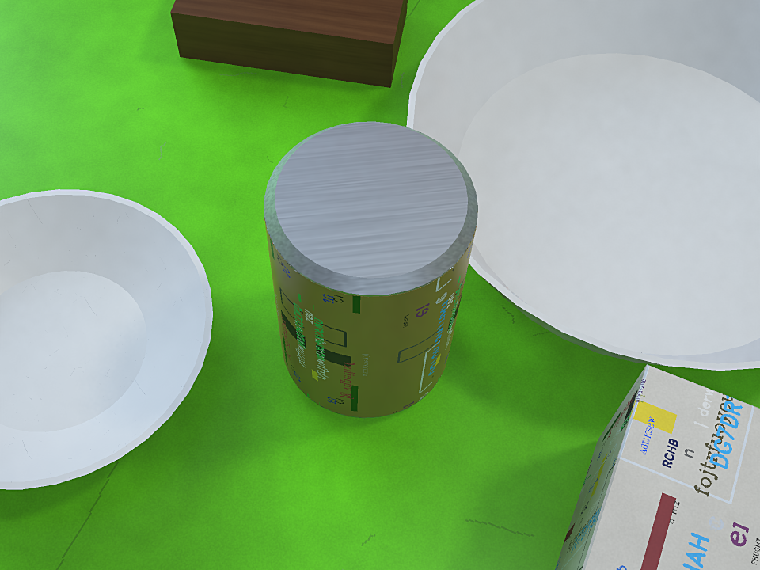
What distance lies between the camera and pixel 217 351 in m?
0.396

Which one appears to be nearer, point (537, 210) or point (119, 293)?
point (119, 293)

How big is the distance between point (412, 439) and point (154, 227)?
0.486 ft

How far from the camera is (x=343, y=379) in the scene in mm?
348

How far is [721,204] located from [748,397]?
0.102 m

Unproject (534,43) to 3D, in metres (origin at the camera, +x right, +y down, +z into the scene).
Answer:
(0.083, -0.129, 0.480)

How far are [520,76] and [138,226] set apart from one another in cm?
21.8

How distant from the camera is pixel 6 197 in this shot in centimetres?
43.6

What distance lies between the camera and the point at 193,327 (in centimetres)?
38.0

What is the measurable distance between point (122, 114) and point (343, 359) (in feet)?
0.699

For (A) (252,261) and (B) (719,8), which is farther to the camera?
(B) (719,8)

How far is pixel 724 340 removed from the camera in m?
0.403

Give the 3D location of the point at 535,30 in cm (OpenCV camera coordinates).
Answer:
(8.3, -13.5, 47.7)

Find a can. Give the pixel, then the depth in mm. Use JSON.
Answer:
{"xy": [368, 264], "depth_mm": 292}

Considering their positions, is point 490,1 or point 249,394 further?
point 490,1

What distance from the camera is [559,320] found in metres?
0.405

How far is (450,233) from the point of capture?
29.9cm

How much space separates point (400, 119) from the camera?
0.469 m
